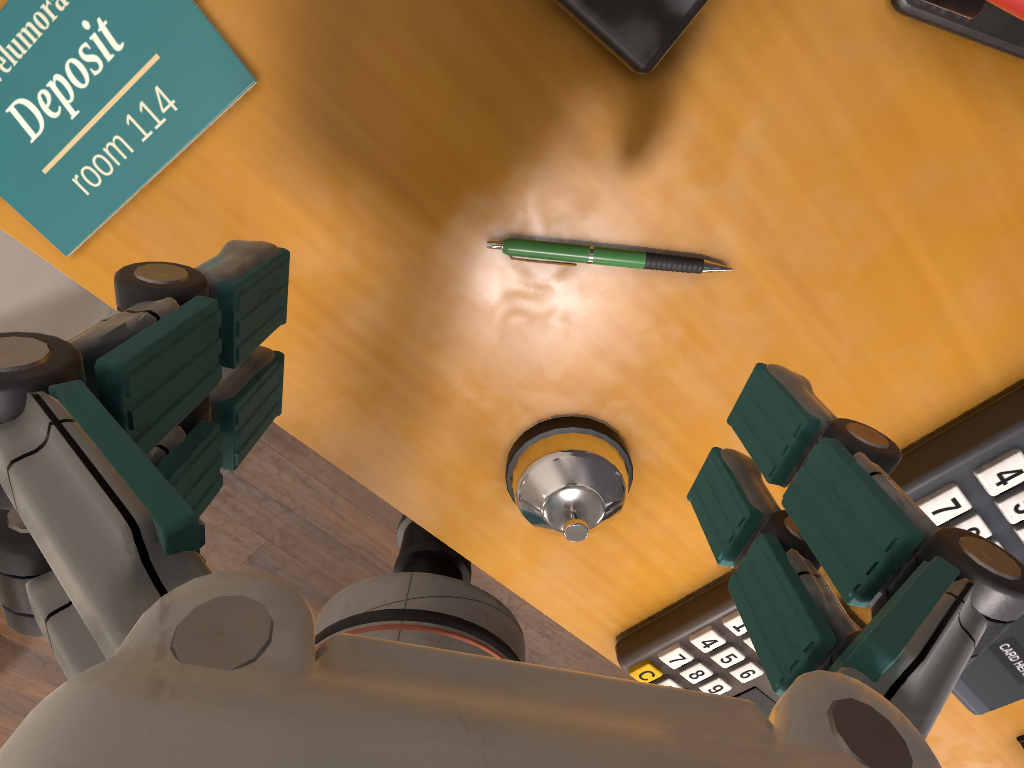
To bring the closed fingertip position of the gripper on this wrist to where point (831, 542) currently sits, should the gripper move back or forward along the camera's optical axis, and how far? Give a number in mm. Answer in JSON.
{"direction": "back", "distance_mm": 43}

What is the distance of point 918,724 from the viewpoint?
6.4cm

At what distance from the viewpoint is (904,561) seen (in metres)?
0.100

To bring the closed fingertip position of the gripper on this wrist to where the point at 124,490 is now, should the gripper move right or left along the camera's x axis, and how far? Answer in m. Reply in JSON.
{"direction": "left", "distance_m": 0.042}

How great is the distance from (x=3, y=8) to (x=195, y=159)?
9.7cm

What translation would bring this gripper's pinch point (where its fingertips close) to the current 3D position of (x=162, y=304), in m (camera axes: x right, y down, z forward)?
(-0.059, -0.014, -0.056)

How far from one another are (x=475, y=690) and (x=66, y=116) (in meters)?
0.363

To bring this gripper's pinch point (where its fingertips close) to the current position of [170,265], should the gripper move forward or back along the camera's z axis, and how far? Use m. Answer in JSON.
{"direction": "back", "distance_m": 0.044}

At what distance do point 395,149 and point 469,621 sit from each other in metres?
0.540

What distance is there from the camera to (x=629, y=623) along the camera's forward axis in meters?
0.479

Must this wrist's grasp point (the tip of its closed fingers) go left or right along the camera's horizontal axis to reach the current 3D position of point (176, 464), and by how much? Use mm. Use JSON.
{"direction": "left", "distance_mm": 62}

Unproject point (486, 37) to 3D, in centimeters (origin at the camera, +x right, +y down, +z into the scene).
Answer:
(-1.2, -16.8, 26.6)

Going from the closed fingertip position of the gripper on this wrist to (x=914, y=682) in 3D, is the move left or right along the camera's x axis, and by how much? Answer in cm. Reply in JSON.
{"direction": "right", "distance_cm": 4.9}

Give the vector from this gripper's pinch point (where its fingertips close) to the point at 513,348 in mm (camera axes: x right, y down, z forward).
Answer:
(1, -23, 200)

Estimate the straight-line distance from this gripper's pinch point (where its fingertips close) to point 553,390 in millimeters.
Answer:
217

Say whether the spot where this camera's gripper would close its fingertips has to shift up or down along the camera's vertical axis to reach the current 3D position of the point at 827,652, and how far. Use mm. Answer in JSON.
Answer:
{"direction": "down", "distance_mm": 51}

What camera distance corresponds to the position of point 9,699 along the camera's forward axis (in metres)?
2.099

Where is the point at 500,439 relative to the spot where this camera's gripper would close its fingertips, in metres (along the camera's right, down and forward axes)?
(-0.008, 0.038, 0.235)

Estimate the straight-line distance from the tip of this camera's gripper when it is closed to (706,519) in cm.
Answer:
6.5

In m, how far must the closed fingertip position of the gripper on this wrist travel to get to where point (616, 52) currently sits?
0.194
